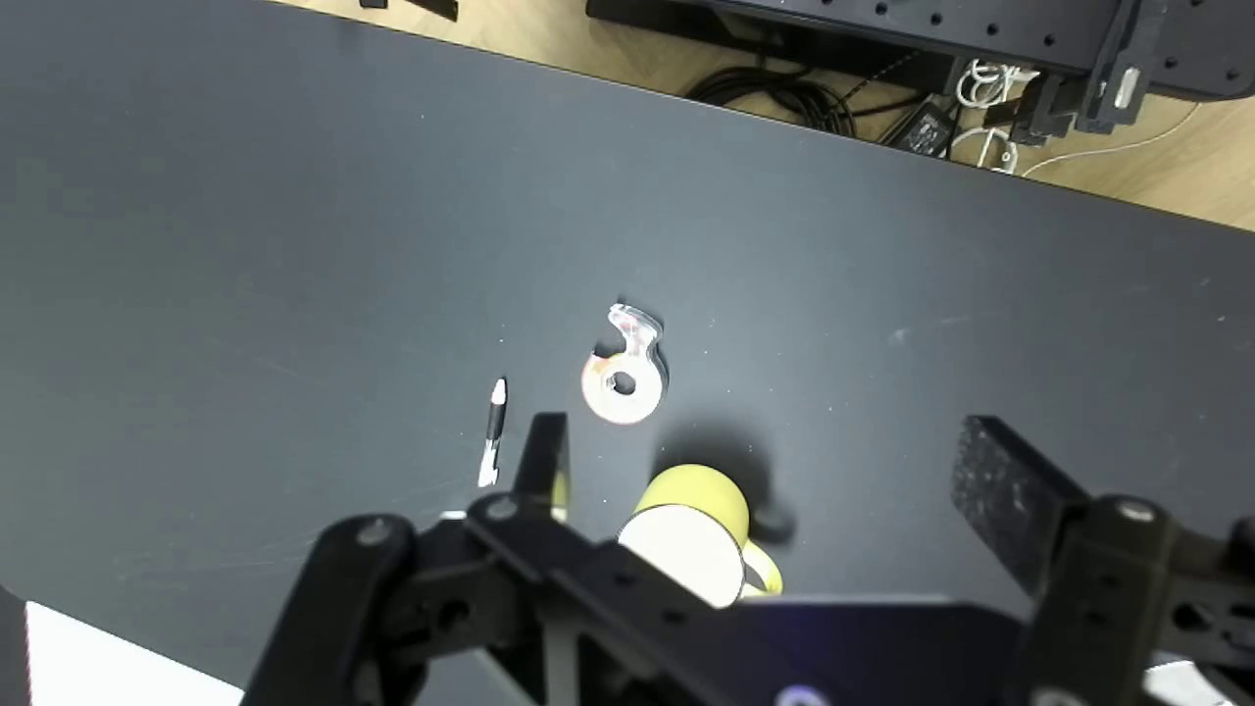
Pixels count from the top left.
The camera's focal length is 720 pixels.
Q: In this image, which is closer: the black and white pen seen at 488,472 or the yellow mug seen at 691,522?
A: the yellow mug
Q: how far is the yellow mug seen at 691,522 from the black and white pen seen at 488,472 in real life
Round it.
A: approx. 21 cm
